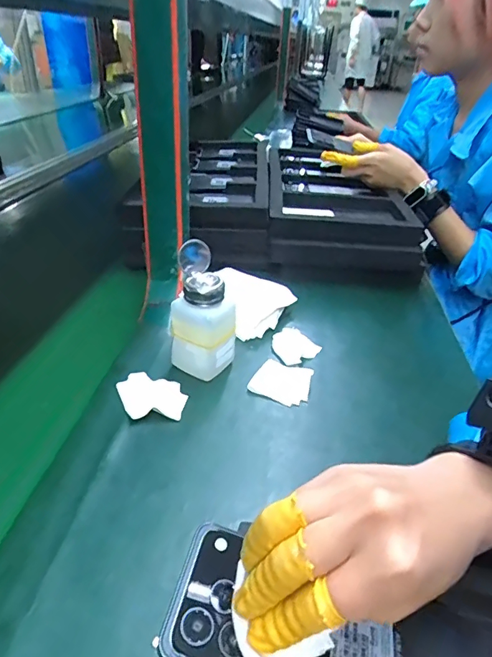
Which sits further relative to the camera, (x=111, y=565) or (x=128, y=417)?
(x=128, y=417)

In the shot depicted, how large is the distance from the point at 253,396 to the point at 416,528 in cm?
25.6

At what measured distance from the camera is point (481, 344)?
2.685 ft

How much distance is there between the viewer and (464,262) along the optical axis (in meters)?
0.707

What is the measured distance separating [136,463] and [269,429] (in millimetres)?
123

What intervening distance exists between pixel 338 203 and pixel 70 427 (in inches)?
20.92

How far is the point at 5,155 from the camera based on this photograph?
235.8cm

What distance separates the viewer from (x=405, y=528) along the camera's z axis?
201 mm

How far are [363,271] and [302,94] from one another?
5.166 ft

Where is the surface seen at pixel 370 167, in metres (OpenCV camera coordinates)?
(0.203, -0.262, 0.729)

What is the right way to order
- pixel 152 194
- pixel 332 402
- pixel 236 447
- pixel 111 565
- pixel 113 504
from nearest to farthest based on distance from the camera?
pixel 111 565 → pixel 113 504 → pixel 236 447 → pixel 332 402 → pixel 152 194

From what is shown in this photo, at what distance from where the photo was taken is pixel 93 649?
25.9cm

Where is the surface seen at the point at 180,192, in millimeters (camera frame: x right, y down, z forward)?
(-71, -149, 489)

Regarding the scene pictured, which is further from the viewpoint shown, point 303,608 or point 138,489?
point 138,489

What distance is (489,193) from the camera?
0.692m

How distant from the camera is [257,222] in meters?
0.628

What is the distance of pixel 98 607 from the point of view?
27.7 cm

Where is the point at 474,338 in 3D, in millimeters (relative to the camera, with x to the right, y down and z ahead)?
(422, 19, 823)

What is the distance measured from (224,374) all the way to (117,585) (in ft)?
0.756

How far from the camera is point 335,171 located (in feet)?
2.821

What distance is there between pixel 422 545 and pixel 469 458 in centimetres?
8.3

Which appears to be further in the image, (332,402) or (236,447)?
(332,402)

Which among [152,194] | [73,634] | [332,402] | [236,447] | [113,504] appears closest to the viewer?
[73,634]
